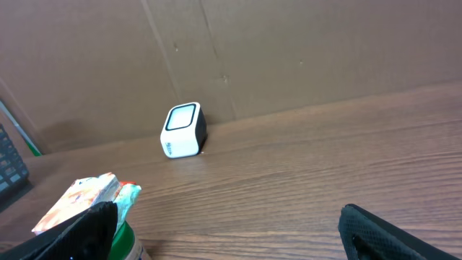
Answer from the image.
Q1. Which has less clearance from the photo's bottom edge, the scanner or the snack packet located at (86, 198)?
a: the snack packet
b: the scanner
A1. a

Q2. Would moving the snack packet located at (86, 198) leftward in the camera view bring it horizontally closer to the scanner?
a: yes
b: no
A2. b

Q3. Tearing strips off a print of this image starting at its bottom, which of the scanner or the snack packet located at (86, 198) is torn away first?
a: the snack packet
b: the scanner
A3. a

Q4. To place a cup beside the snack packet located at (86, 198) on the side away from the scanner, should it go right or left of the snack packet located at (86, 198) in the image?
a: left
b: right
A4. a

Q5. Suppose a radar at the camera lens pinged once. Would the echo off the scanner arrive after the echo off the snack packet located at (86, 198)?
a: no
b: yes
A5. b

